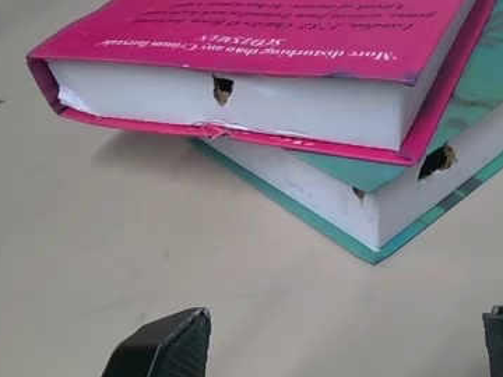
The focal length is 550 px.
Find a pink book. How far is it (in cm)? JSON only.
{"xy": [326, 43], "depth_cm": 16.5}
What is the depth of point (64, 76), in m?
0.214
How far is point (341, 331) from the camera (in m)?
0.155
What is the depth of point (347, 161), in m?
0.167
